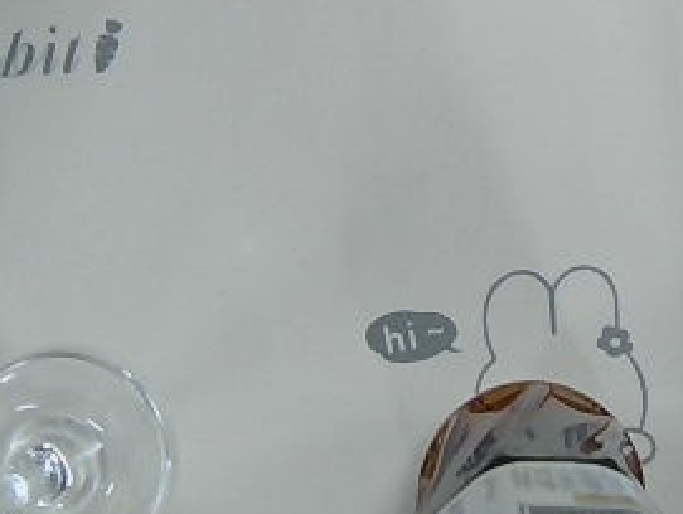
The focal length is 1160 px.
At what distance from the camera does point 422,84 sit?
35.9cm

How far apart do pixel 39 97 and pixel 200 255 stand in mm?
71

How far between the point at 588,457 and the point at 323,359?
0.365 feet

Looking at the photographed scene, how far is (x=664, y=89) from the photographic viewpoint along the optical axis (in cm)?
34.5

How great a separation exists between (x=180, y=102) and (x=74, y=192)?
1.75 inches

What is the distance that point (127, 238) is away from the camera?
0.379m

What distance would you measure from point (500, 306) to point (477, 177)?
4.0 cm

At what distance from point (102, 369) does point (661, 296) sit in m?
0.177

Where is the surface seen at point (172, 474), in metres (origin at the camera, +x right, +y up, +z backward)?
(-0.052, -0.069, -0.380)

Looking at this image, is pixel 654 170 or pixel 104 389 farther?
pixel 104 389

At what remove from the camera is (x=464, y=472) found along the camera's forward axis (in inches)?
11.63

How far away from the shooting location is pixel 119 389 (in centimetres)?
38.1

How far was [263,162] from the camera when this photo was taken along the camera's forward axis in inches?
14.55

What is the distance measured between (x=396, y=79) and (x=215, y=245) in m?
0.077

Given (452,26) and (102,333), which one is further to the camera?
(102,333)

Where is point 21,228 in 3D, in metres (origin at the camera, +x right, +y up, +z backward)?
(-0.100, 0.009, -0.385)

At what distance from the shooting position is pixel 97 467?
382 millimetres

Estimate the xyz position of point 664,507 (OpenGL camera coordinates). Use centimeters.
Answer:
(9.9, -7.7, -35.1)

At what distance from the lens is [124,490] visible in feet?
1.250

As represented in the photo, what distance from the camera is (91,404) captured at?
1.253 feet
